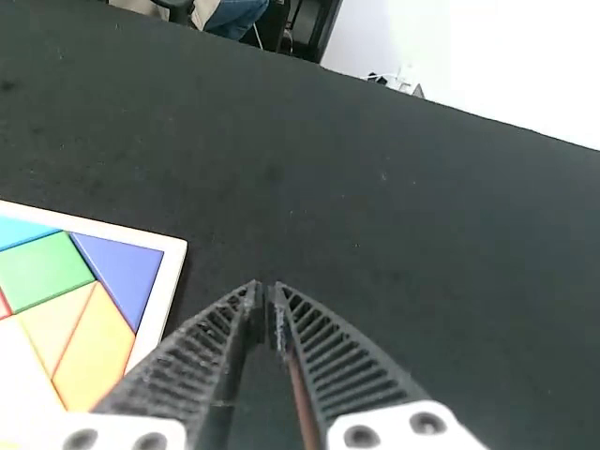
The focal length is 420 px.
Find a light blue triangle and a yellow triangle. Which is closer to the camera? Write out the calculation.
Light blue triangle: at (17, 232), depth ≈ 21.4 cm
Yellow triangle: at (49, 323), depth ≈ 19.0 cm
Compare the depths: 19.0 < 21.4
Closer to the camera: yellow triangle
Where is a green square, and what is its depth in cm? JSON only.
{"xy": [40, 269], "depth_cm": 20.5}
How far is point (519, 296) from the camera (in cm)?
27.6
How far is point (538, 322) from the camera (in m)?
0.267
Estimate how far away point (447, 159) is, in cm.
35.4
